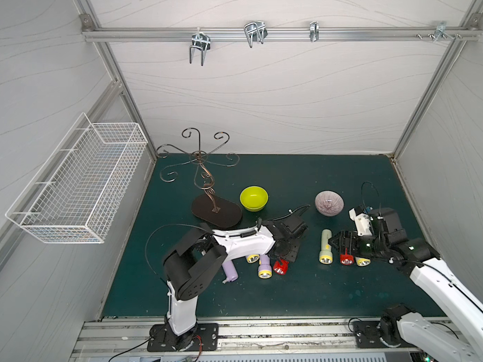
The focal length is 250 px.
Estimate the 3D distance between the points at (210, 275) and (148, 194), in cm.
74.8
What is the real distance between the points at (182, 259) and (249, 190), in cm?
56.8
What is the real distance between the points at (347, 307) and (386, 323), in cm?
16.5
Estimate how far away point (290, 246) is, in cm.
80.1
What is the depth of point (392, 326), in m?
0.66
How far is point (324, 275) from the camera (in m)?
0.87
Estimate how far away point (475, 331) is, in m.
0.43
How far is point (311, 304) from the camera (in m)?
0.81
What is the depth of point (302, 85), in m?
0.99
